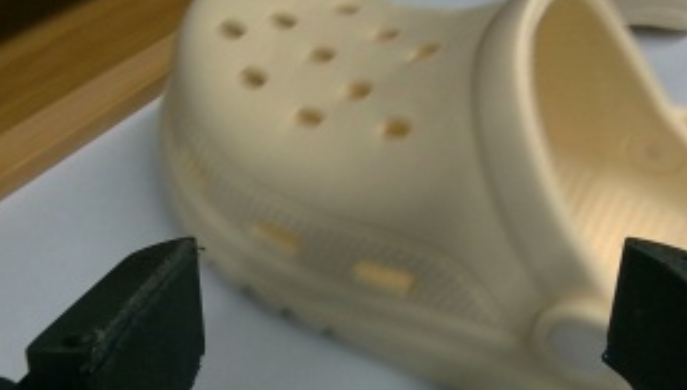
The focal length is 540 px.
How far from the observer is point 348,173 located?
145 millimetres

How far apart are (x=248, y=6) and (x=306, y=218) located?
79 millimetres

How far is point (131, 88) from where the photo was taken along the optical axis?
244mm

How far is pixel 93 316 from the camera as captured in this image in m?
0.071

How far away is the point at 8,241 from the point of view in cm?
20.2

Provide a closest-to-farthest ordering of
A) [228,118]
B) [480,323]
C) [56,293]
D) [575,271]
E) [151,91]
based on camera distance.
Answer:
[575,271], [480,323], [228,118], [56,293], [151,91]

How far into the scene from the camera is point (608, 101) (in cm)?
17.3

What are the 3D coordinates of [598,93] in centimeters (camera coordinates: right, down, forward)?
(8.2, -3.2, 17.3)

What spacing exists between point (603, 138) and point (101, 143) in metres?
0.196

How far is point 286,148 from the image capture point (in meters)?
0.154

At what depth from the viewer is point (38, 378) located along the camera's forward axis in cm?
6.3

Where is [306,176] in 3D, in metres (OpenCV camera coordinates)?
(-0.010, -0.005, 0.150)

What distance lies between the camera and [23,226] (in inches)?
8.12

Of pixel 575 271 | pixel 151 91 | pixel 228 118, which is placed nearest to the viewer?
pixel 575 271

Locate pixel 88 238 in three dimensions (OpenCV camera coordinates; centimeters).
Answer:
(-9.5, 1.7, 20.4)

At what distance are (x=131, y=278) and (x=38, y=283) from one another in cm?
13.6

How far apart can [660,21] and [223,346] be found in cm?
27.4

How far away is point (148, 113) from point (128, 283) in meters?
0.180

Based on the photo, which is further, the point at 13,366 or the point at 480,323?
the point at 13,366

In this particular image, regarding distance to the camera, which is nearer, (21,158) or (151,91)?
(21,158)

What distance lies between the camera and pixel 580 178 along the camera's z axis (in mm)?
187

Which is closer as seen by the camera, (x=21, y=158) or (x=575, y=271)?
(x=575, y=271)

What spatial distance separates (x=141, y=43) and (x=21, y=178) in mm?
87
